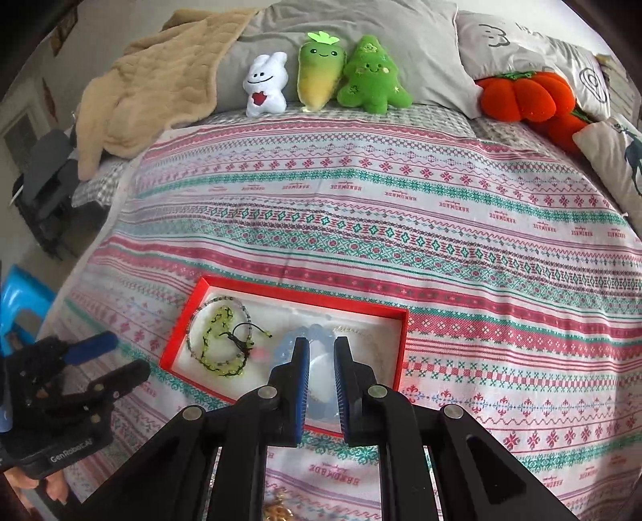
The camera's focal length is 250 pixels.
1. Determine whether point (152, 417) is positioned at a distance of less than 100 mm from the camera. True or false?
False
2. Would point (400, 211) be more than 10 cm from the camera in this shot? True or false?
True
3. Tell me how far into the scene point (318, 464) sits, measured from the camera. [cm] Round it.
16 cm
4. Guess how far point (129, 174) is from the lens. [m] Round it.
0.51 m
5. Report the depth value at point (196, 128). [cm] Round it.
44 cm
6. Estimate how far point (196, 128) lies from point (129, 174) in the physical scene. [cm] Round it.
29 cm
